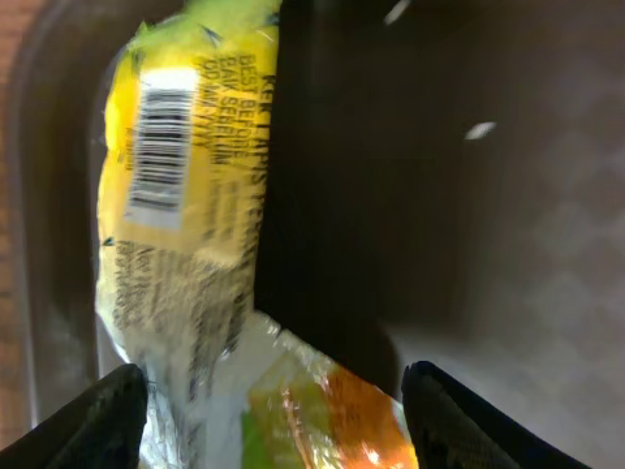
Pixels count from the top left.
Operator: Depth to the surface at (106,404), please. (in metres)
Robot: It's about 0.072 metres away.
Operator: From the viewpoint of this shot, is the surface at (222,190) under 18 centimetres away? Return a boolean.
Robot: True
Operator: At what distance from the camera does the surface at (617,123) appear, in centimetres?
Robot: It's roughly 10.9 centimetres from the lens.
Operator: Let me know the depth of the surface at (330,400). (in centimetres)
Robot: Roughly 8.9 centimetres.
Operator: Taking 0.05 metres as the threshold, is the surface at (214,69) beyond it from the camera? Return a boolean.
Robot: True
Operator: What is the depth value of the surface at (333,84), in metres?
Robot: Close to 0.110 metres.
